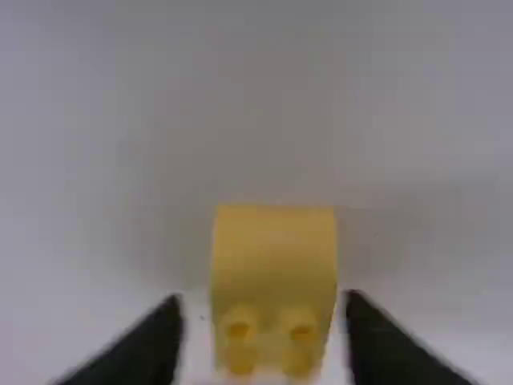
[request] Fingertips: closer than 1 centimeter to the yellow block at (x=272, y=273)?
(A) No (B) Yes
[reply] A
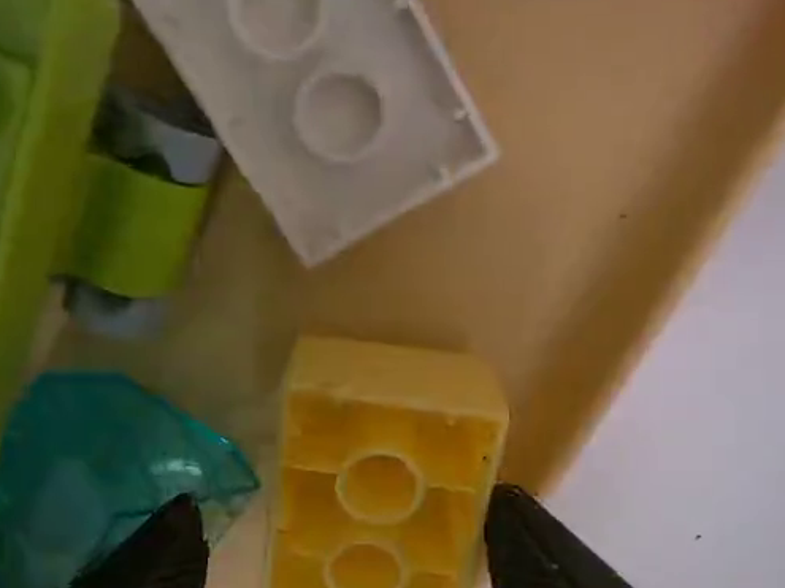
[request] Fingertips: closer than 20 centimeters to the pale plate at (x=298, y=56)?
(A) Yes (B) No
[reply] A
